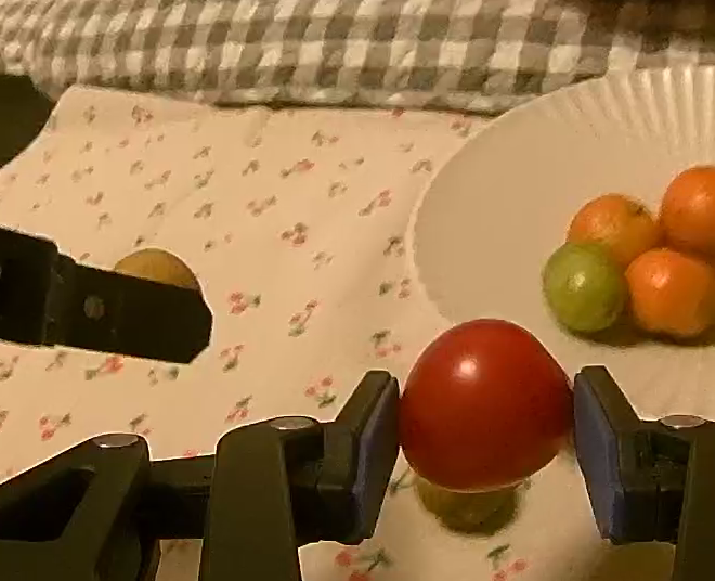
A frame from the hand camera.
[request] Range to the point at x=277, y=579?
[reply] 0.070 metres
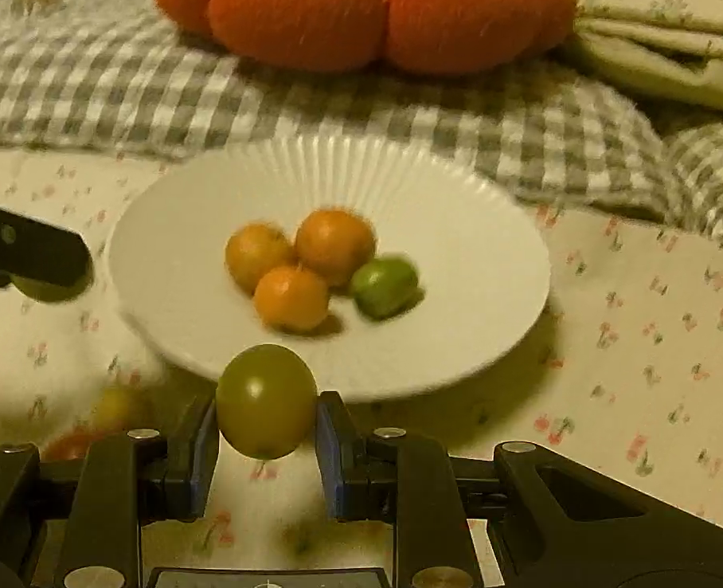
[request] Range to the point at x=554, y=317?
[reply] 0.310 metres
